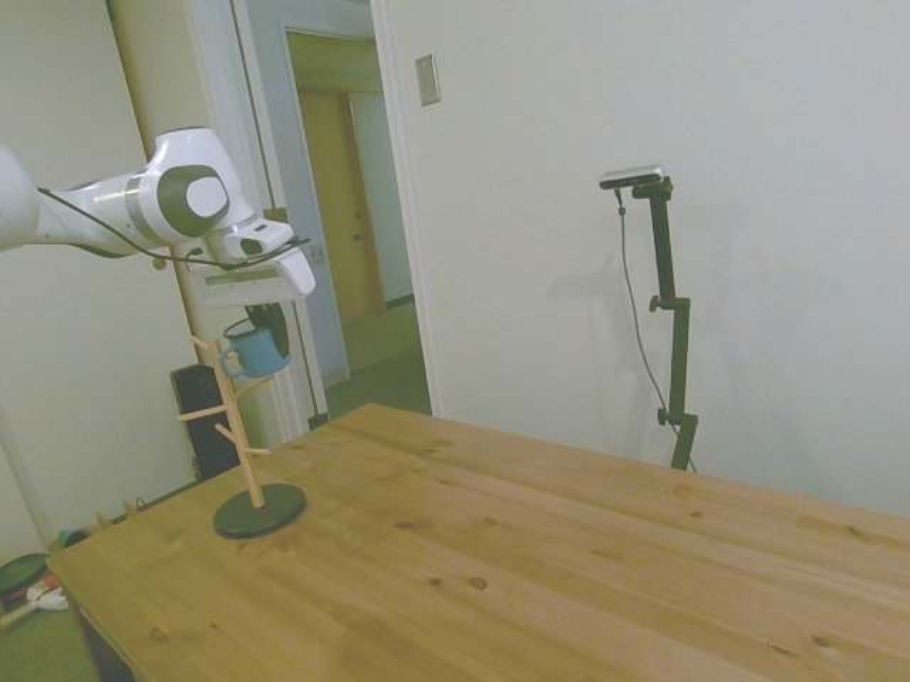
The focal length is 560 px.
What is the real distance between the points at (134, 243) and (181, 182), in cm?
10.7
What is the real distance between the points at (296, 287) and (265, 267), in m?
0.05
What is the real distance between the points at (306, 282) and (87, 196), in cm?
27.9
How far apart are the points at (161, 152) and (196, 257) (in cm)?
19.2
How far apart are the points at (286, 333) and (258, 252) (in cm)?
16.1
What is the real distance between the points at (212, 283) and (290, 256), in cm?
15.5
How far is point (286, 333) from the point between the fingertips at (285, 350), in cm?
3.0
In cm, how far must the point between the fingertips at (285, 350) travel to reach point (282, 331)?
3.7
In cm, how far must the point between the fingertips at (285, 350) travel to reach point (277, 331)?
4.3
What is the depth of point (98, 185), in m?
0.69
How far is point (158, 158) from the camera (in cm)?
68.4
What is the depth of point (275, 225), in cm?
79.3
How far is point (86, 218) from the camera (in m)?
0.68
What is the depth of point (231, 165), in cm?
76.3
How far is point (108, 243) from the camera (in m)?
0.70
